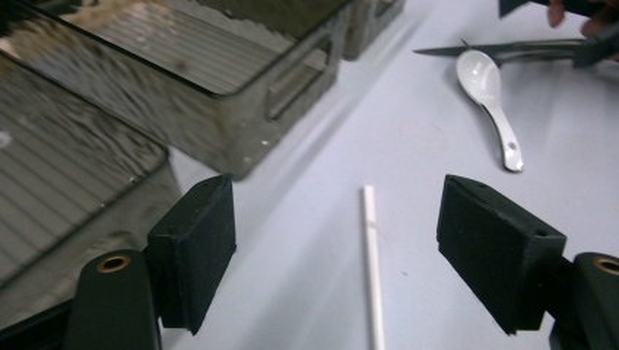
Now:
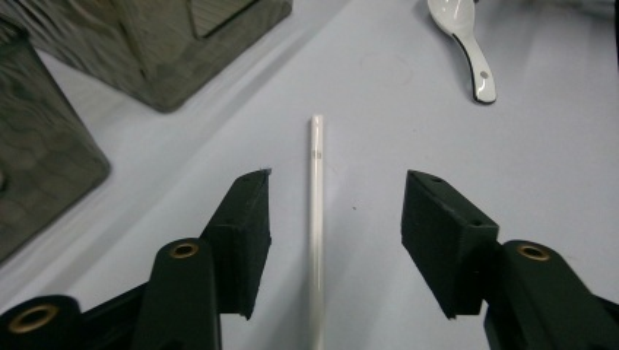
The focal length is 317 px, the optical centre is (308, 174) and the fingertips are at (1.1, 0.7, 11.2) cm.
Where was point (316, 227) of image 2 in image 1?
[375, 291]
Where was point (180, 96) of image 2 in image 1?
[249, 166]
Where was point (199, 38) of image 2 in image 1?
[270, 120]
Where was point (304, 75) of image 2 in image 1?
[352, 144]
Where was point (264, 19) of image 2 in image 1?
[316, 92]
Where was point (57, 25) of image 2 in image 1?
[154, 110]
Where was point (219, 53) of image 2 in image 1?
[282, 127]
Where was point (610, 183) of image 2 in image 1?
out of view
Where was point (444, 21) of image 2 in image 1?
[473, 91]
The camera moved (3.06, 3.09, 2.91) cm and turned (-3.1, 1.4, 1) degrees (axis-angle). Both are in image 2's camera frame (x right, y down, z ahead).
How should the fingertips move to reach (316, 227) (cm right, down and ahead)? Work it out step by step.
Match in image 1: (375, 291)
Lens distortion: small
Corrected for the turn = (375, 291) rotated by (3.1, -1.4, -1) degrees = (368, 270)
Disparity in x = 368 − 316 = 52 px
Pixels from centre = 368 − 308 = 60 px
Depth = (focal length × move right − pixels from centre × move ahead) / disparity = (317 × 3.06 − 60 × 2.91) / 52 = (970.02 − 174.6) / 52 = 795.42 / 52 = 15.3 cm
Right of the camera = (x − centre x) × depth / focal length = (316 − 308) × 15.3 / 317 = 0.4 cm
Down from the camera = (y − centre y) × depth / focal length = (227 − 174) × 15.3 / 317 = 2.6 cm
From the fingertips = (right, down, depth) − fingertips = (0.4, 2.6, 15.3) − (1.1, 0.7, 11.2) = (-0.7, 1.9, 4.1) cm
Would the fingertips close on that exact spot? no
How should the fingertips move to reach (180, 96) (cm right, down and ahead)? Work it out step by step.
Match in image 1: (249, 166)
Lens distortion: small
Corrected for the turn = (249, 166) rotated by (3.1, -1.4, -1) degrees = (240, 150)
Disparity in x = 240 − 180 = 60 px
Pixels from centre = 240 − 308 = -68 px
Depth = (focal length × move right − pixels from centre × move ahead) / disparity = (317 × 3.06 − (-68) × 2.91) / 60 = (970.02 − (-197.88)) / 60 = 1167.9 / 60 = 19.5 cm
Right of the camera = (x − centre x) × depth / focal length = (180 − 308) × 19.5 / 317 = -7.9 cm
Down from the camera = (y − centre y) × depth / focal length = (96 − 174) × 19.5 / 317 = -4.8 cm
From the fingertips = (right, down, depth) − fingertips = (-7.9, -4.8, 19.5) − (1.1, 0.7, 11.2) = (-9.0, -5.5, 8.3) cm
Would the fingertips close on that exact spot? no
